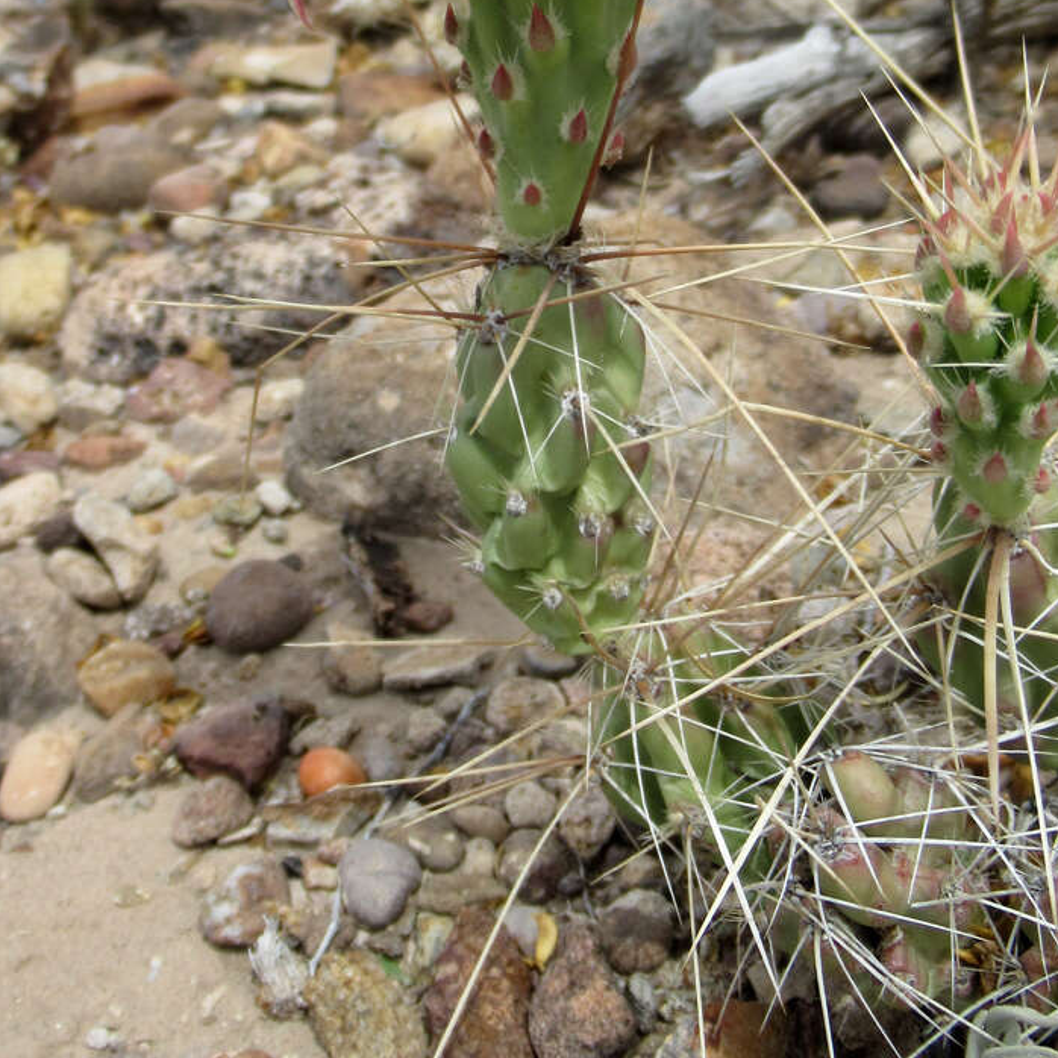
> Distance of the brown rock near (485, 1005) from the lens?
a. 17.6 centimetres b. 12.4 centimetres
a
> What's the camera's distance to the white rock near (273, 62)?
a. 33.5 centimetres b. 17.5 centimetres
a
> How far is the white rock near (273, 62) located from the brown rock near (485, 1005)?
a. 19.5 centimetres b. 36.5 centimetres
a
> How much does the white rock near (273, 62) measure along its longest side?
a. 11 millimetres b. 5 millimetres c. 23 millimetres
c
